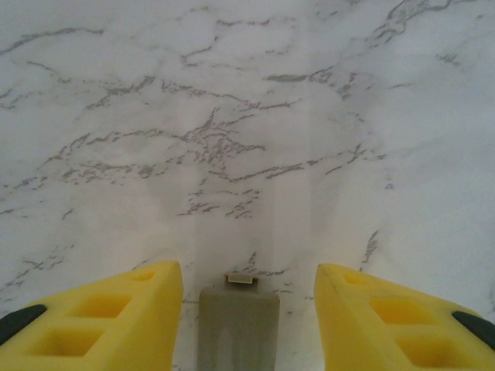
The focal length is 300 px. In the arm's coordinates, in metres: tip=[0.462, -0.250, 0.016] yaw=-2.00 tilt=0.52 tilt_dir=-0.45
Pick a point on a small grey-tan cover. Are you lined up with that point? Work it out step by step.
Small grey-tan cover: at (238, 328)
Spot straight below the gripper: (249, 276)
Gap right in the image ~ -0.003 m
Gap up in the image ~ -0.016 m
Image right, in the arm's axes = (cos(yaw), sin(yaw)) = (cos(-2.00), sin(-2.00)) = (-0.416, -0.909)
Image up, in the arm's axes = (-sin(yaw), cos(yaw)) = (0.909, -0.416)
Move = gap right * image right + gap up * image up = -0.003 * (-0.416, -0.909) + (-0.016) * (0.909, -0.416) = (-0.013, 0.009) m
Target = tip + move = (0.462, -0.250) + (-0.013, 0.009) = (0.449, -0.241) m
Distance to move = sqrt((-0.013)**2 + 0.009**2) = 0.016 m
Lined up (within 0.02 m)? 0.016 < 0.02, so yes
